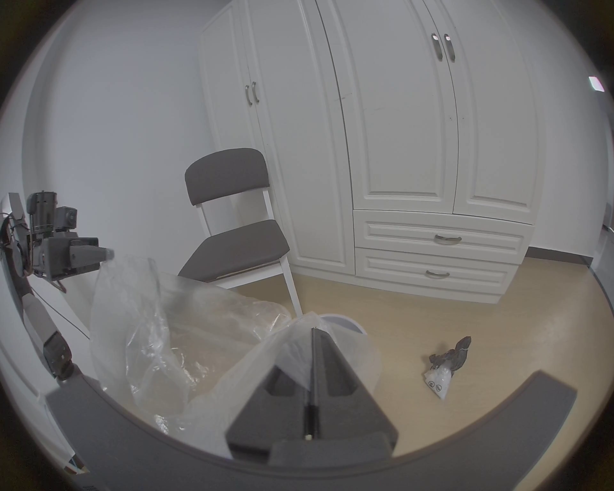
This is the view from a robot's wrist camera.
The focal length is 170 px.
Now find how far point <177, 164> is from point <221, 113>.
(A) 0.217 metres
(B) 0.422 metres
B
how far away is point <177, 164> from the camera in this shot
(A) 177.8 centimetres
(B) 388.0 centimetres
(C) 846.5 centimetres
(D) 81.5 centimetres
D
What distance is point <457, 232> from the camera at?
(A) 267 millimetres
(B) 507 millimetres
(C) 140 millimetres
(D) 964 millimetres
B
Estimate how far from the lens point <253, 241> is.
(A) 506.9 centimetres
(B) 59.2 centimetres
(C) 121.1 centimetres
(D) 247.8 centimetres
B
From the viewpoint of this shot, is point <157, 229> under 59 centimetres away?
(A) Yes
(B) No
B
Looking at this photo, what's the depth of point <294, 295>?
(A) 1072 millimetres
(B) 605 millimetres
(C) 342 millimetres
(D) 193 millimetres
B
